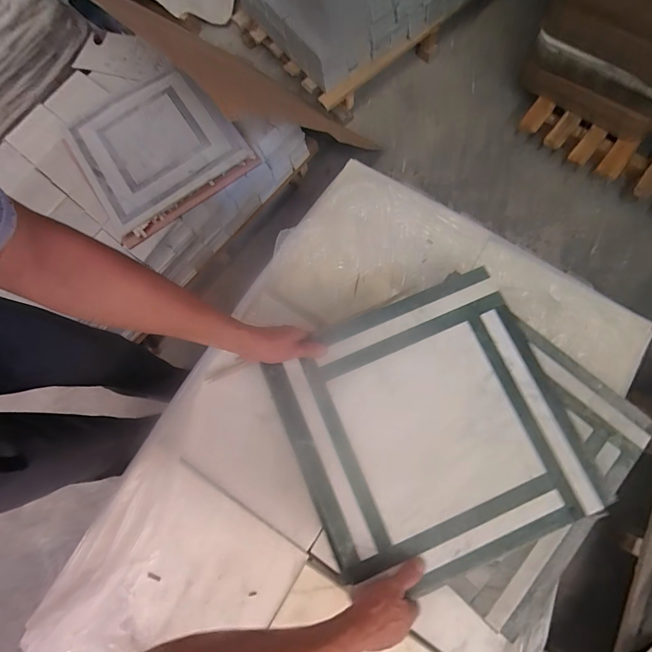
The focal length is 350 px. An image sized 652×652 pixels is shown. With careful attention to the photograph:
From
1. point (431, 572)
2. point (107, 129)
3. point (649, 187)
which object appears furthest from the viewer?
point (649, 187)

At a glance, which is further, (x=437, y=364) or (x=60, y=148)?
(x=60, y=148)

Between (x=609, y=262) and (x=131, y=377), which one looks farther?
(x=609, y=262)

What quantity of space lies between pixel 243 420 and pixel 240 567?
231mm

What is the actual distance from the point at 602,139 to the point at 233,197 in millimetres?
1213

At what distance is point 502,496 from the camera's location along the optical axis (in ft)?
1.69

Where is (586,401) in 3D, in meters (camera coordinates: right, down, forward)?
(0.421, 0.122, 0.568)

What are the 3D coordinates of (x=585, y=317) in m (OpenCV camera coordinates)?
(0.469, -0.016, 0.635)

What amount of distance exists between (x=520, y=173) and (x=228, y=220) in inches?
39.91

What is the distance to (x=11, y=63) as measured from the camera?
113.8 cm

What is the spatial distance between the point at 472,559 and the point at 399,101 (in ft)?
4.65

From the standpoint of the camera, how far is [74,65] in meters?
1.20

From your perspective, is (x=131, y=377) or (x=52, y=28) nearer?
(x=131, y=377)

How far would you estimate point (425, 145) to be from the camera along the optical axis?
1.28m

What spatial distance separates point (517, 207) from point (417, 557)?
1.13 meters

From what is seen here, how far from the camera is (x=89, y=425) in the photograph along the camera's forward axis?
0.62 metres

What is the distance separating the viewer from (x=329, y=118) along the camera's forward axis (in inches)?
54.18

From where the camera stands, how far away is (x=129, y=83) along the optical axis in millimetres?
1125

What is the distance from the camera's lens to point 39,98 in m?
1.19

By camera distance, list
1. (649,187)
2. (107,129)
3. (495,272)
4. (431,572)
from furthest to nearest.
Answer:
(649,187) → (107,129) → (495,272) → (431,572)

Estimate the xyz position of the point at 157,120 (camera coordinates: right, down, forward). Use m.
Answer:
(-0.474, -0.577, 0.987)

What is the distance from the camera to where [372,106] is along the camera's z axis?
1333 millimetres

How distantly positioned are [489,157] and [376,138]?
1.355 ft
